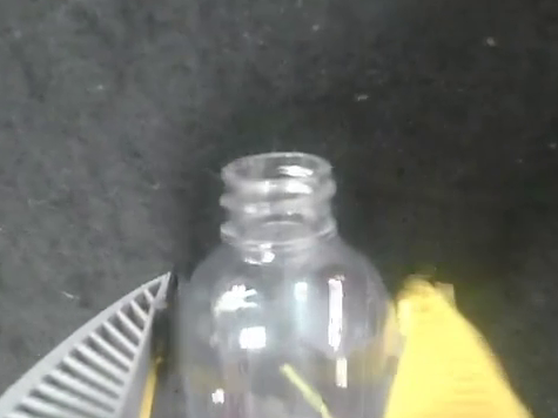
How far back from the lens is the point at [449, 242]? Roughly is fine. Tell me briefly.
Roughly 12 cm from the viewpoint.
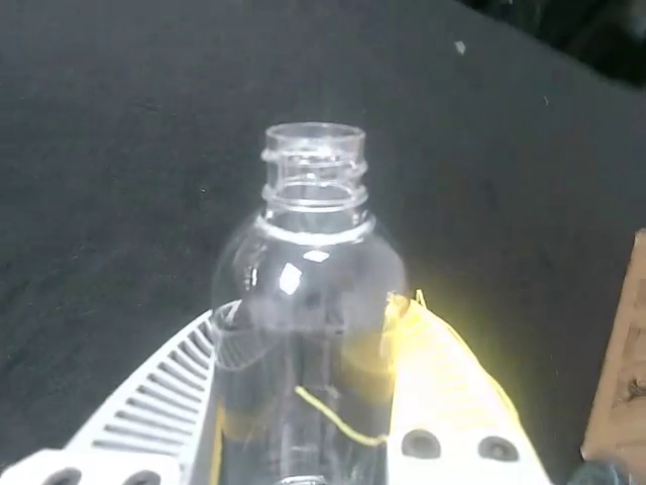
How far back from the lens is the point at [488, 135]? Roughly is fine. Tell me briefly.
Roughly 32 cm from the viewpoint.
